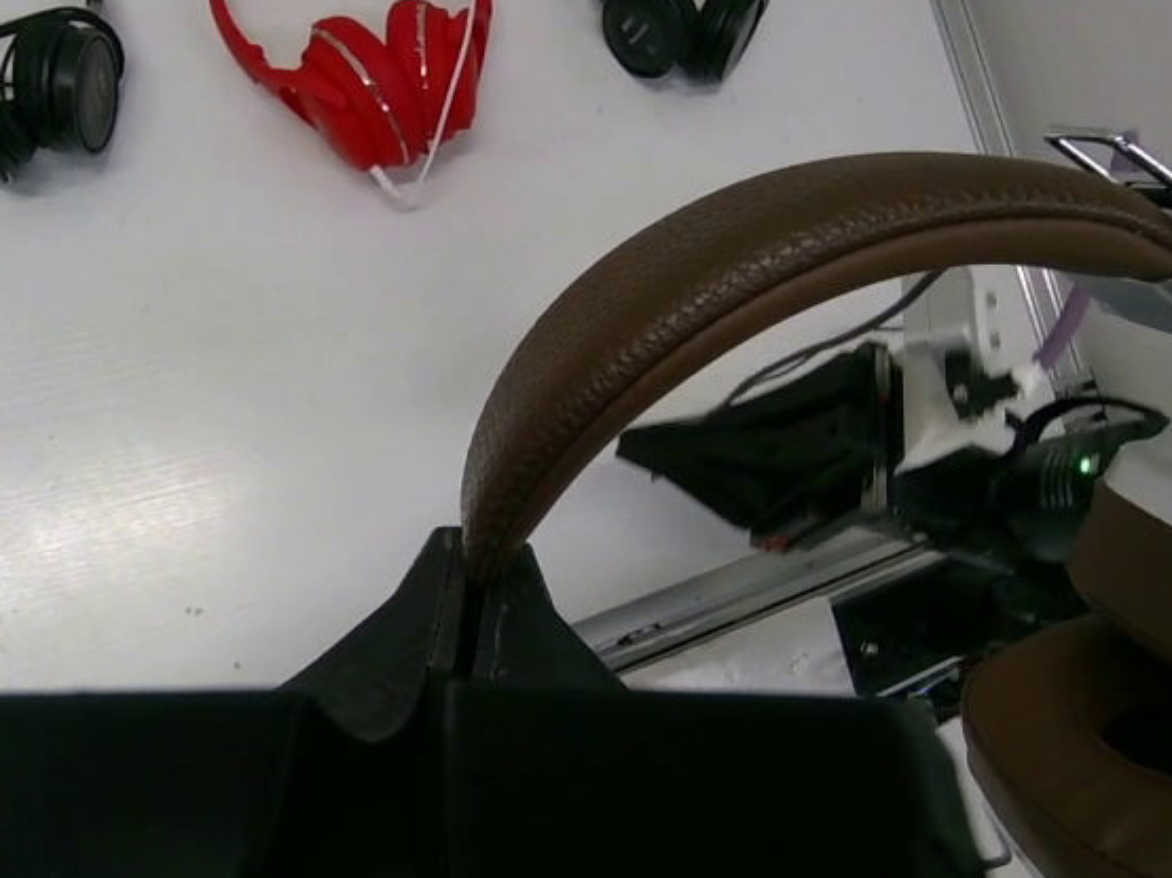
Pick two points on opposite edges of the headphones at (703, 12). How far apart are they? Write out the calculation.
Physical span ≈ 11.5 cm
Edge pixels: (603, 12), (762, 12)
Span in pixels = 762 − 603 = 159 px
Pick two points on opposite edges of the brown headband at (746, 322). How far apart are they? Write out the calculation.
Physical span ≈ 8.9 cm
Edge pixels: (471, 444), (1081, 174)
Span in pixels = √((1081 − 471)² + (444 − 174)²) = 667 px
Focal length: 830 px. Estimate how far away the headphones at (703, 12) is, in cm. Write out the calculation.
Distance from the camera = focal length × physical span / span in pixels = 830 × 11.5 / 159 = 60.0 cm
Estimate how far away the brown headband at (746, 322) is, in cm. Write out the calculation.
Distance from the camera = focal length × physical span / span in pixels = 830 × 8.9 / 667 = 11.1 cm
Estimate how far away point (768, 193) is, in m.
0.111
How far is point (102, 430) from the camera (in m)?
0.473
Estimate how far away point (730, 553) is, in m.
0.594
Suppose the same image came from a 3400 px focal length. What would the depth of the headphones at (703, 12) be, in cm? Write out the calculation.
Distance from the camera = focal length × physical span / span in pixels = 3400 × 11.5 / 159 = 245.9 cm
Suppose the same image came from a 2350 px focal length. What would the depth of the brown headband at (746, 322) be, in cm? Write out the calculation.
Distance from the camera = focal length × physical span / span in pixels = 2350 × 8.9 / 667 = 31.4 cm
